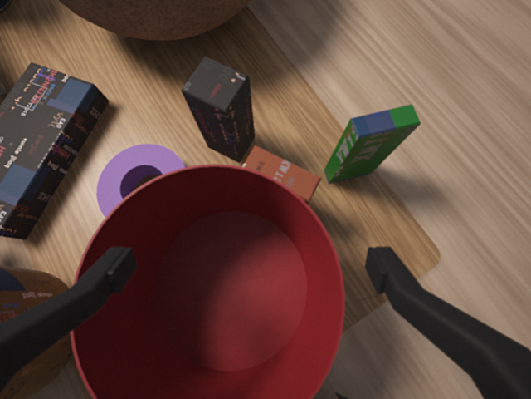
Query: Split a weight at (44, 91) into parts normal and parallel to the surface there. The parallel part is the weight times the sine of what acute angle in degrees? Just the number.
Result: 0
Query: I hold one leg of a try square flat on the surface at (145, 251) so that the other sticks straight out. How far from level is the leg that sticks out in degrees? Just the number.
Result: 5
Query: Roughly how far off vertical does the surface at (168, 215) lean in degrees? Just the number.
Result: 4
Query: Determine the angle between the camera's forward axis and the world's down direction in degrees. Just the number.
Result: 15
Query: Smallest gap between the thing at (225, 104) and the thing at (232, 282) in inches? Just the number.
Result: 1.3
